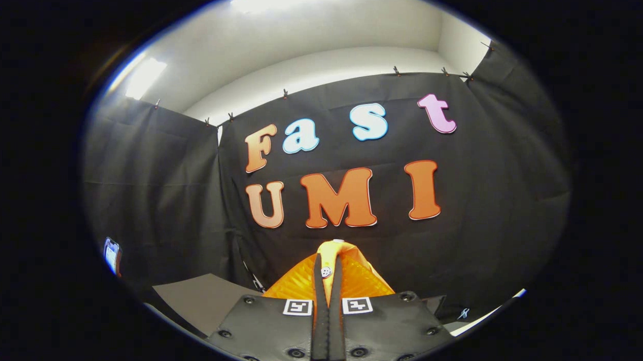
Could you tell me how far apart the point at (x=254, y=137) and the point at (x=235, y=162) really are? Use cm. approximately 27.2 centimeters
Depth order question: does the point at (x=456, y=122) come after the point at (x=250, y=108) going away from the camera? nope
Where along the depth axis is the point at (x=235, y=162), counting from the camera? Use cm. approximately 121.2 centimeters
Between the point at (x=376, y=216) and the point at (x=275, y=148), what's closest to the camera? the point at (x=376, y=216)
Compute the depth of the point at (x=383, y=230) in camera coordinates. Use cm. approximately 73.2 centimeters
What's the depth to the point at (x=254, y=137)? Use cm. approximately 116.1 centimeters
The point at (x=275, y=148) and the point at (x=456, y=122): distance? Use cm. approximately 112.0 centimeters
